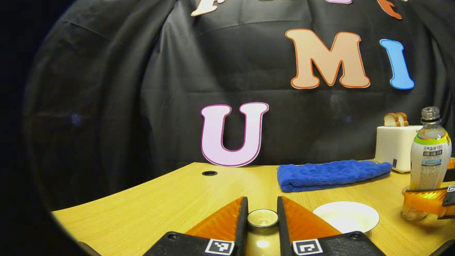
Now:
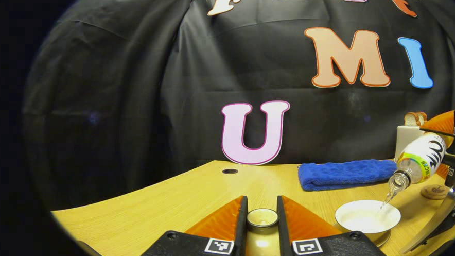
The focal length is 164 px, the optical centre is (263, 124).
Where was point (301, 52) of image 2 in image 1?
[281, 53]
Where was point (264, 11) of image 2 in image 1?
[247, 12]
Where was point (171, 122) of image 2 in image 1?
[150, 124]
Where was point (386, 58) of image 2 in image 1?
[367, 60]
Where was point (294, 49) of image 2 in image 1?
[274, 51]
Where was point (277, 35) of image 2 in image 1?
[258, 36]
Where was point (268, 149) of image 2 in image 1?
[248, 150]
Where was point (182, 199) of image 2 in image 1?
[162, 201]
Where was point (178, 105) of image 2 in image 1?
[158, 106]
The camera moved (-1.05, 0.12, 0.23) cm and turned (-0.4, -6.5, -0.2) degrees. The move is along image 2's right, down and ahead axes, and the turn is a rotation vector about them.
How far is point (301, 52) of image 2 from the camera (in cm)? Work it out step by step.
In image 1: (281, 53)
Lens distortion: too large to triangulate
Estimated depth ≈ 63.8 cm
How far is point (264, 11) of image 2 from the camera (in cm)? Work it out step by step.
In image 1: (247, 12)
Lens distortion: too large to triangulate
Estimated depth ≈ 66.5 cm
